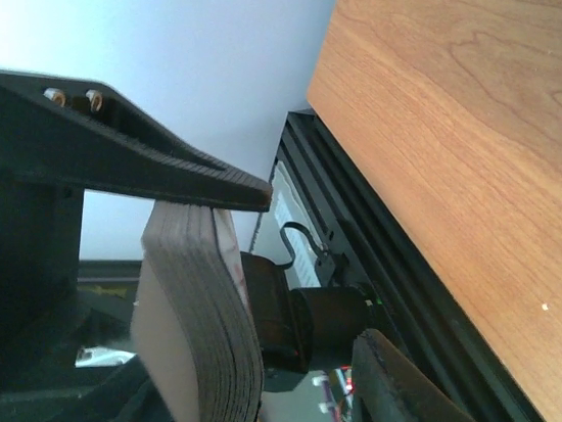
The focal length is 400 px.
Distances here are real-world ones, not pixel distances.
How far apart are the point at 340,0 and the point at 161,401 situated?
1.372 feet

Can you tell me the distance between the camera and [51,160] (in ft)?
0.31

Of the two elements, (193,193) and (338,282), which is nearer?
(193,193)

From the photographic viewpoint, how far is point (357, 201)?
0.38 m

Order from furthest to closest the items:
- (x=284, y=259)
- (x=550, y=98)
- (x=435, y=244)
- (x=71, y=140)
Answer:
(x=284, y=259), (x=435, y=244), (x=550, y=98), (x=71, y=140)

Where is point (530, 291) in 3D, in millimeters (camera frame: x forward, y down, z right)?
(198, 40, 123)

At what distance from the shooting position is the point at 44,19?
0.40 m

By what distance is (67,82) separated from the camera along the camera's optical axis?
11.6 centimetres

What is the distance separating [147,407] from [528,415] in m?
0.22

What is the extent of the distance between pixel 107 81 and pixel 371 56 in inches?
11.59

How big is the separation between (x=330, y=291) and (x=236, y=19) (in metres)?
0.32

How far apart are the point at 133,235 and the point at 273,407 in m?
0.32

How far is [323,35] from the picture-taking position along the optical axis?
47.4cm

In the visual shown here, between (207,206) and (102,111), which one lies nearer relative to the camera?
(207,206)

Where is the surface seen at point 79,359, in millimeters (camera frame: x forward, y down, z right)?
(130, 49, -67)

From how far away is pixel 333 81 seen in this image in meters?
0.40

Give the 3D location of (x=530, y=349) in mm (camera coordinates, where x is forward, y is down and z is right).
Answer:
(197, 68, 122)

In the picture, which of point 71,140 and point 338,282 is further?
point 338,282

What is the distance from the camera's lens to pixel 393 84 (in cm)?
31.1

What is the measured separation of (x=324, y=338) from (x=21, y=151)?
236 mm

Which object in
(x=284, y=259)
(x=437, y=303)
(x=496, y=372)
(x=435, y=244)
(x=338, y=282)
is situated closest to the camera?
(x=496, y=372)

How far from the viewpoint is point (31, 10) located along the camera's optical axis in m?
0.39

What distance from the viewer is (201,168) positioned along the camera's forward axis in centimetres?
10.9
